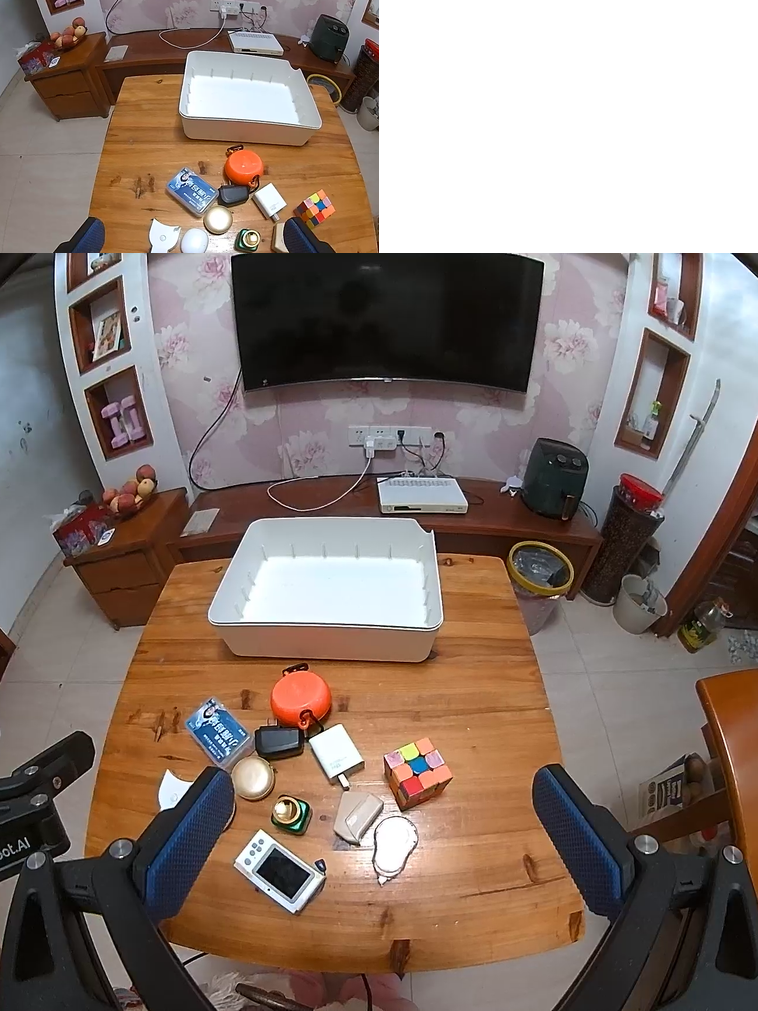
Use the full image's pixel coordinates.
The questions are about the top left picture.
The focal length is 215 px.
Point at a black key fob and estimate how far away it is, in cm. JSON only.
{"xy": [232, 196], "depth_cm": 39.0}
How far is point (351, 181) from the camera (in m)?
0.42
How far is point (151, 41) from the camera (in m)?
1.23
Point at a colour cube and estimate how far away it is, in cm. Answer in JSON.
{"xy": [314, 207], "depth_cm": 33.9}
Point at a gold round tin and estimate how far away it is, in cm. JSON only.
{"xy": [218, 219], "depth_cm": 37.5}
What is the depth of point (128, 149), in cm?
47.0
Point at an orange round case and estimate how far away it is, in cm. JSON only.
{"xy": [244, 168], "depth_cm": 39.4}
